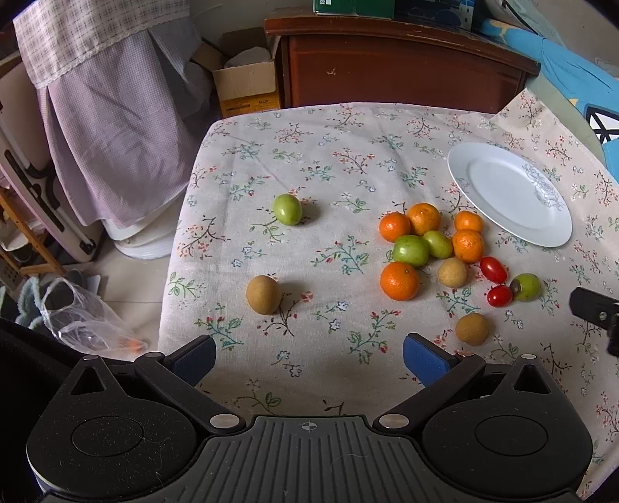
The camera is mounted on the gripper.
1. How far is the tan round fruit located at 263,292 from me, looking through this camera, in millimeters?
215 mm.
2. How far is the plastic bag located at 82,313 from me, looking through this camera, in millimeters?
424 mm.
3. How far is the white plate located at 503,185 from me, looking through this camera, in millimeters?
323 mm.
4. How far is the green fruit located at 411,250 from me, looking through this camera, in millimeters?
237 mm.
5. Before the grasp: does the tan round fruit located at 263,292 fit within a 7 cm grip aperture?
Yes.
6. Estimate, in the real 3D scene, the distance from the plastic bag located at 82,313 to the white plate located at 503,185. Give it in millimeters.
741 mm.
